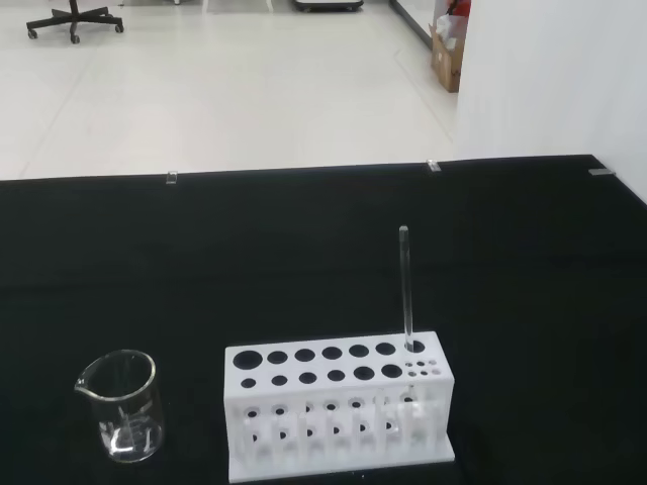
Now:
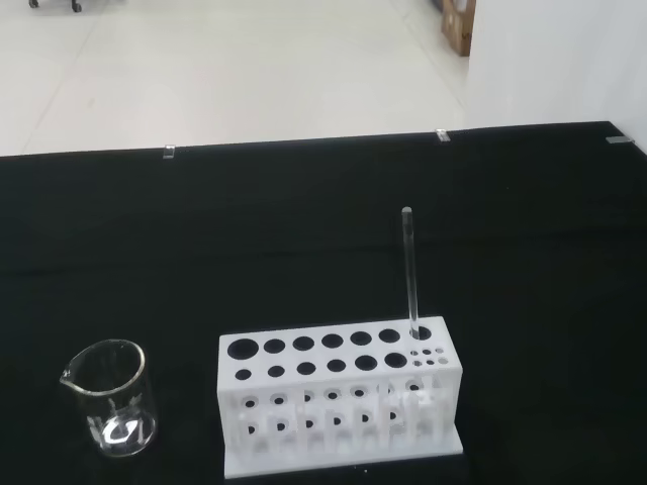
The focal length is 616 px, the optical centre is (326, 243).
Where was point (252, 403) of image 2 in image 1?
[254, 413]
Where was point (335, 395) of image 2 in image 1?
[333, 407]
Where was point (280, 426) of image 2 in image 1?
[282, 435]
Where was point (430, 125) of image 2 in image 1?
[420, 157]
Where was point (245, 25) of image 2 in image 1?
[240, 59]
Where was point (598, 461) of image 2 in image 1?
[582, 469]
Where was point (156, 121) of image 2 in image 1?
[152, 150]
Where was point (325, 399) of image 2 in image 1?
[324, 410]
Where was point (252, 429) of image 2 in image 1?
[255, 437]
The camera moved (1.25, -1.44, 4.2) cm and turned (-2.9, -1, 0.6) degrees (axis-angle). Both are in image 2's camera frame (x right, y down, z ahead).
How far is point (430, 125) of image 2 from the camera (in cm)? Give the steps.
In image 1: (420, 157)
Lens distortion: small
With the camera's turn undone = (420, 157) rotated by (2.9, 1, -0.6) degrees = (431, 124)
Parallax in x = 431 - 430 = 1 px, too small to triangulate
Depth: about 278.0 cm
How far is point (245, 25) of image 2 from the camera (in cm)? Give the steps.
In image 1: (240, 59)
Lens distortion: small
With the camera's turn undone = (240, 59) rotated by (2.9, 1, -0.6) degrees = (247, 26)
Parallax in x = 247 - 245 = 2 px, too small to triangulate
Depth: about 393.2 cm
